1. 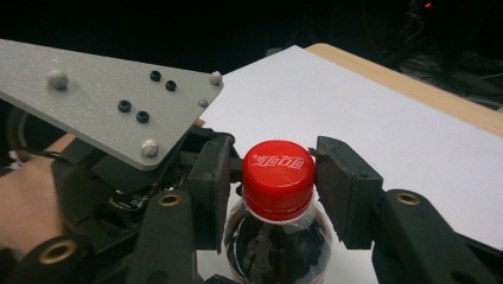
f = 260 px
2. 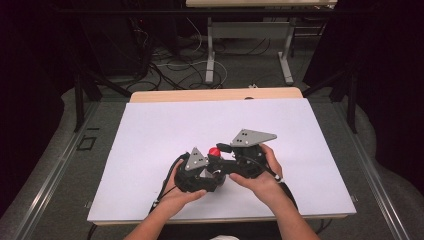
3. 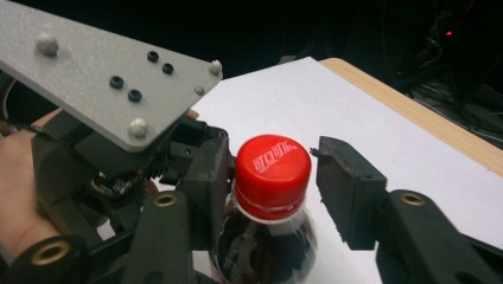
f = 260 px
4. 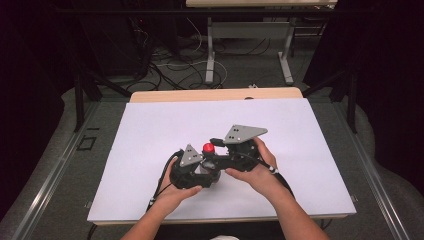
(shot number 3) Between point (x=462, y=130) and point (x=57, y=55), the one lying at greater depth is point (x=462, y=130).
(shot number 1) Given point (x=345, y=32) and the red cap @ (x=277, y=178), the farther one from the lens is point (x=345, y=32).
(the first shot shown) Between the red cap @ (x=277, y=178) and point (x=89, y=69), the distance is 7.3 centimetres.
